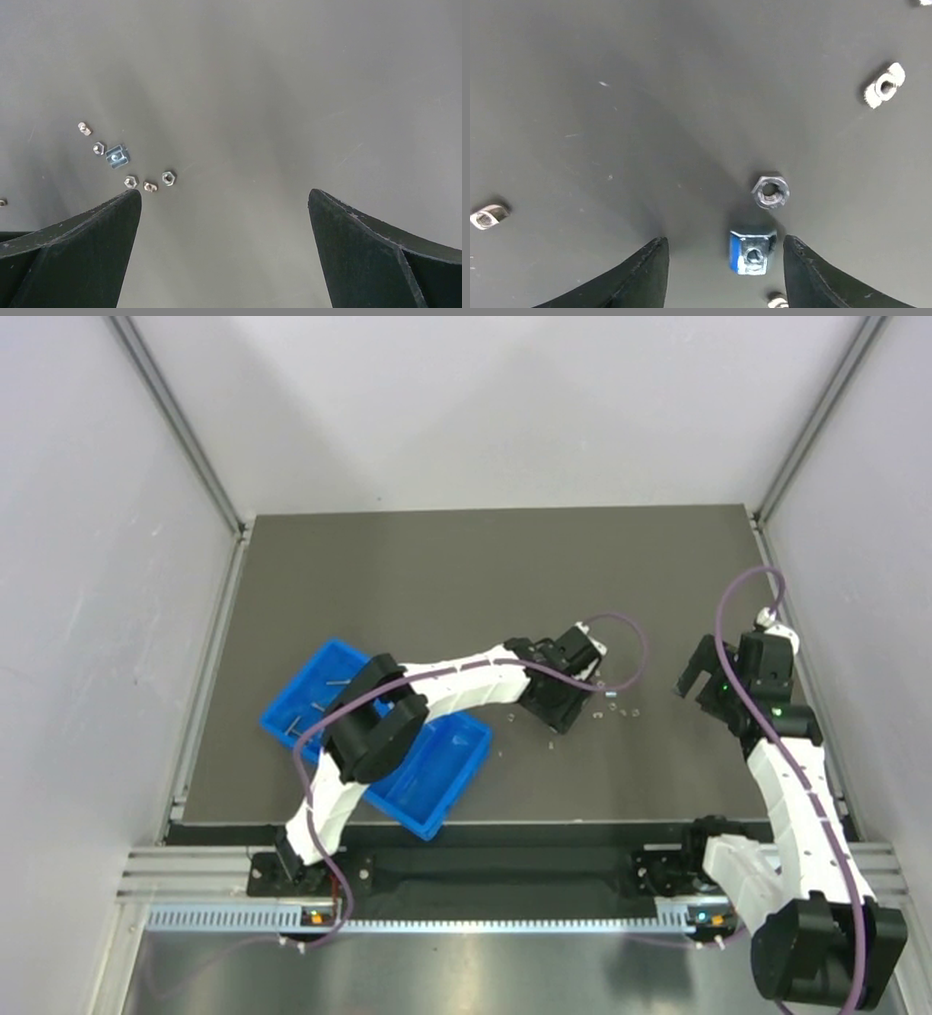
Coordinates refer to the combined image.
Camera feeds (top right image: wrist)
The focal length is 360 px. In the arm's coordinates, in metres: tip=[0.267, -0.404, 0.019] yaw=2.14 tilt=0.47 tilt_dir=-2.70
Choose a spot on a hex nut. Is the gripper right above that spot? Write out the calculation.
Hex nut: pixel (770, 192)
Spot straight below the gripper: (724, 242)
Gap right in the picture ≈ 0.019 m
Gap up in the picture ≈ 0.022 m
Picture right, in the arm's axes = (cos(yaw), sin(yaw)) = (cos(2.14), sin(2.14)) = (-0.539, 0.842)
Picture up, in the arm's axes = (-sin(yaw), cos(yaw)) = (-0.842, -0.539)
Move = gap right × picture right + gap up × picture up = 0.019 × (-0.539, 0.842) + 0.022 × (-0.842, -0.539) = (-0.029, 0.004) m
Goal = tip + move = (0.267, -0.404) + (-0.029, 0.004) = (0.238, -0.400) m
Length of the move = √((-0.029)² + 0.004²) = 0.029 m
Lined up (within 0.02 m)? 0.029 ≥ 0.02, so no
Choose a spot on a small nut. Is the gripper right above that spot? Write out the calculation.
Small nut: pixel (778, 305)
Spot straight below the gripper: (724, 242)
Gap right in the picture ≈ 0.025 m
Gap up in the picture ≈ -0.035 m
Picture right, in the arm's axes = (cos(yaw), sin(yaw)) = (cos(2.14), sin(2.14)) = (-0.539, 0.842)
Picture up, in the arm's axes = (-sin(yaw), cos(yaw)) = (-0.842, -0.539)
Move = gap right × picture right + gap up × picture up = 0.025 × (-0.539, 0.842) + (-0.035) × (-0.842, -0.539) = (0.016, 0.040) m
Goal = tip + move = (0.267, -0.404) + (0.016, 0.040) = (0.283, -0.364) m
Length of the move = √(0.016² + 0.040²) = 0.043 m
Lined up (within 0.02 m)? 0.043 ≥ 0.02, so no
